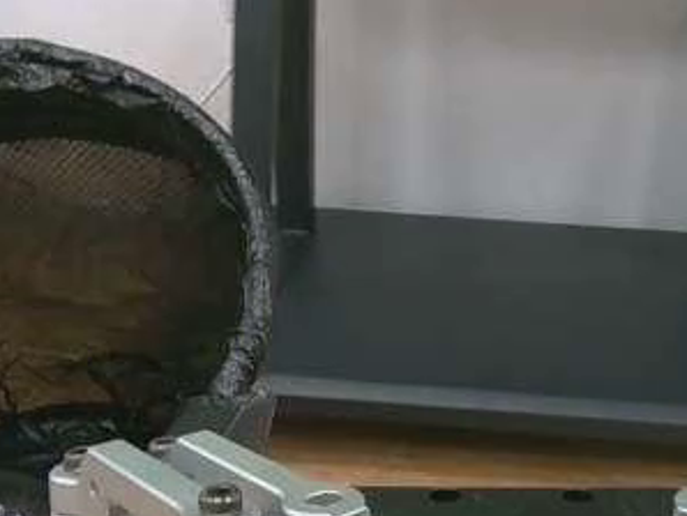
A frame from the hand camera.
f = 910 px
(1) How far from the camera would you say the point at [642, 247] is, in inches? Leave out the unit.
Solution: 41.3
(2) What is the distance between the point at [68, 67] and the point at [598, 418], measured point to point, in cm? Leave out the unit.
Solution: 53.2
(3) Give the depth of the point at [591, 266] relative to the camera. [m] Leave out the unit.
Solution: 0.999
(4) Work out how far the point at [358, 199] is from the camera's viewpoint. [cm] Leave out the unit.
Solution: 119.6
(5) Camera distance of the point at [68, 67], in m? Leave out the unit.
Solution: 0.365
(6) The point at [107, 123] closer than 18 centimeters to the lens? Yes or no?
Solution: No.
